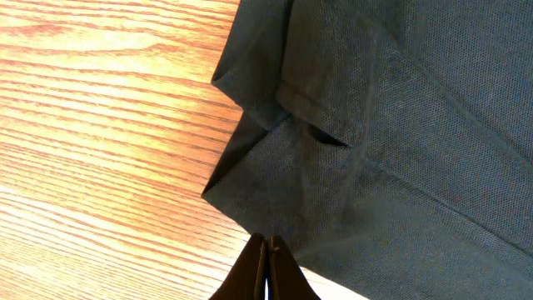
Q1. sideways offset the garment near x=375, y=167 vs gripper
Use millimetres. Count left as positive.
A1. -56

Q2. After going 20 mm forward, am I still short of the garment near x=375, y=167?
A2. yes

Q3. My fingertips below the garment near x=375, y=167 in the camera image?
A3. yes

